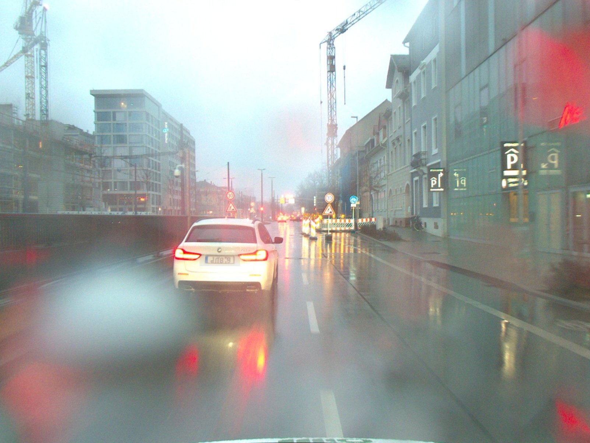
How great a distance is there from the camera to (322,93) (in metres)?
39.1

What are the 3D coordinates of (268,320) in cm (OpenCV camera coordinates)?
(-43, 149, 948)

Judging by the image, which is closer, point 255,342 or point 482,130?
point 255,342

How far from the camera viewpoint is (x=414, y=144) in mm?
48644

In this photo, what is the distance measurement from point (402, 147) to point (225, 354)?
154ft

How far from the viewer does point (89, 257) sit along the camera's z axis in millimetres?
9782

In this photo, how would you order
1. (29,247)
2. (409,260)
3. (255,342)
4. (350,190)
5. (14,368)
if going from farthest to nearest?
(409,260)
(350,190)
(255,342)
(29,247)
(14,368)

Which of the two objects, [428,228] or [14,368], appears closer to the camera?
[14,368]

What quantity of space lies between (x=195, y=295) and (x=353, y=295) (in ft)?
132

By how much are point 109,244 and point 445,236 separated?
1212 inches

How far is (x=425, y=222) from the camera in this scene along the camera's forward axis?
45.2m

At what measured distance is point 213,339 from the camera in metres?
9.46

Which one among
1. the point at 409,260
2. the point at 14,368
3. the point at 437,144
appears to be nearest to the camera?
the point at 14,368

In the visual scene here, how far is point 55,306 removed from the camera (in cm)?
777

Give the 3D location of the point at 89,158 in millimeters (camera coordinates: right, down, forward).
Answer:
(-11171, -3242, 32262)

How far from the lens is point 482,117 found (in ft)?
105

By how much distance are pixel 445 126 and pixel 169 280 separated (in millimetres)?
32690

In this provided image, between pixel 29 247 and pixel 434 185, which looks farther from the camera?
pixel 434 185

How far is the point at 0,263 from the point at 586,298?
10309 mm

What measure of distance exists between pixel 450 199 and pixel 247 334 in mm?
31377

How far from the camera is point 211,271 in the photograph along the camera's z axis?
9572 mm

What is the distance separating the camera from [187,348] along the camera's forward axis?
30.9ft

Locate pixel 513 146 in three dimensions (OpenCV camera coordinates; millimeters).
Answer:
(9153, -3019, 24991)
